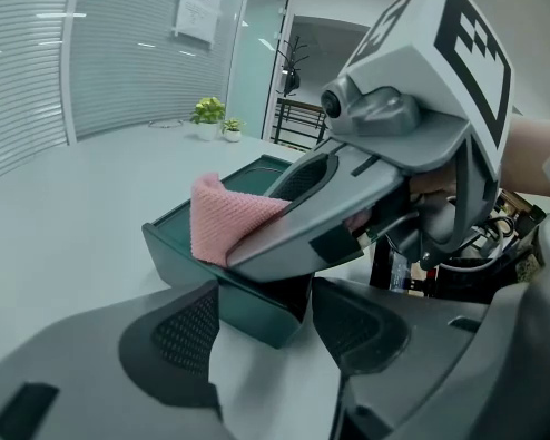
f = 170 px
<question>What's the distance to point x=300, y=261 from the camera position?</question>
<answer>Point x=300, y=261 sits about 0.098 m away.</answer>
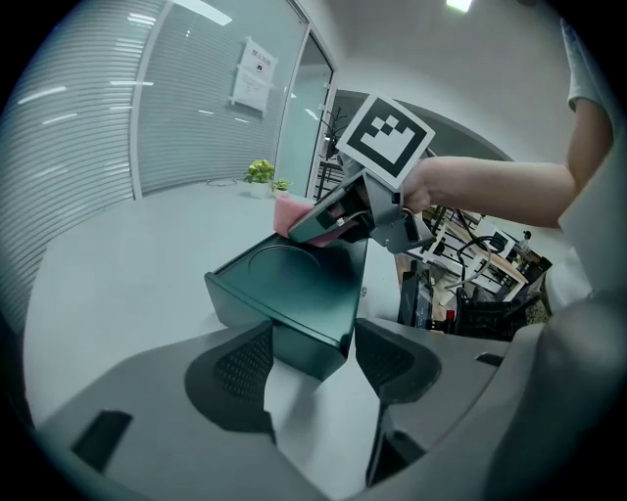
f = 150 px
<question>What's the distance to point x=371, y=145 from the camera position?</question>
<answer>Point x=371, y=145 sits about 0.096 m away.</answer>
